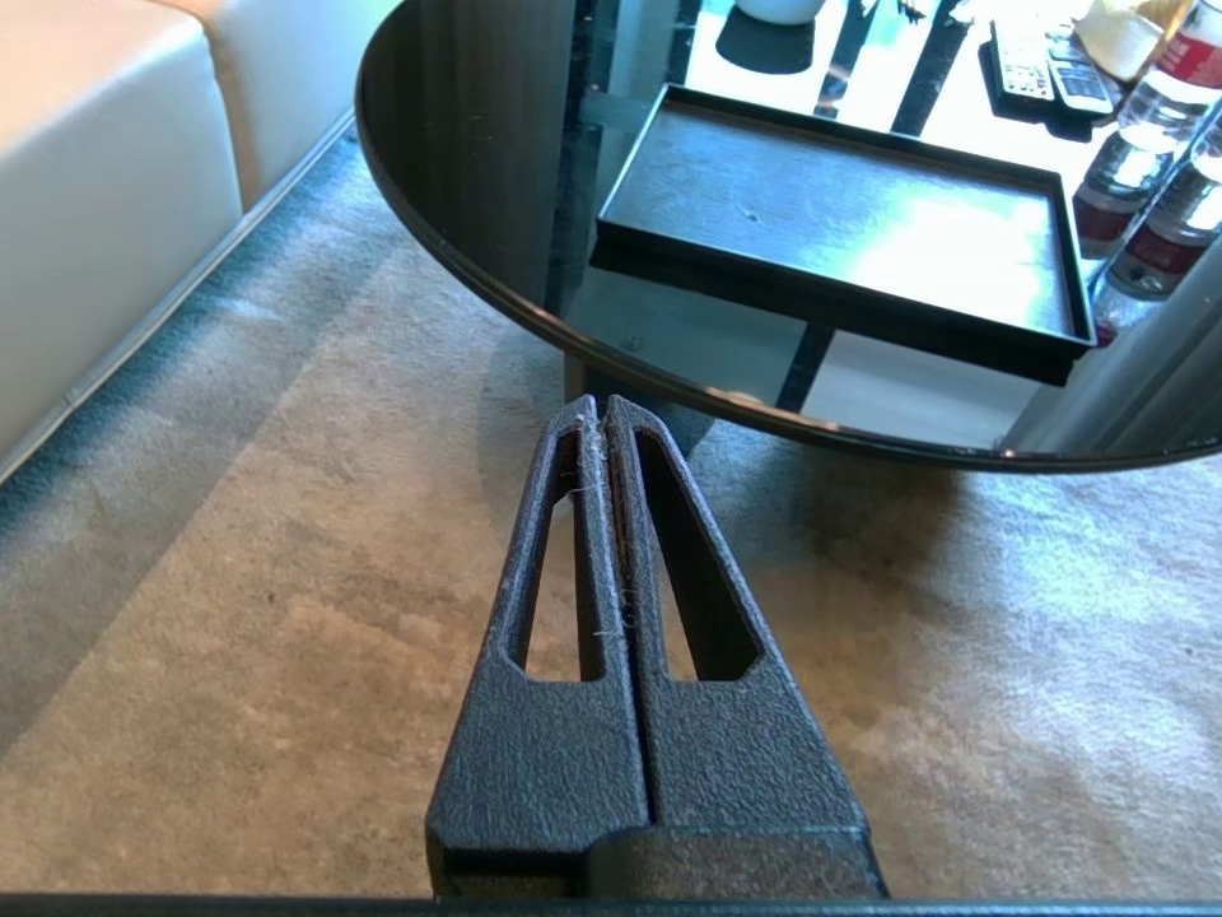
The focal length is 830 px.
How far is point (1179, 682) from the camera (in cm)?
91.2
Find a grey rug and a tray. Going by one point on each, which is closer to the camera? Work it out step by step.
Grey rug: pixel (136, 708), depth ≈ 82.7 cm
Tray: pixel (877, 233), depth ≈ 65.6 cm
Comparison: 65.6 < 82.7
Closer to the camera: tray
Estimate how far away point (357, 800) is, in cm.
78.5
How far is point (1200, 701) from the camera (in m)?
0.897
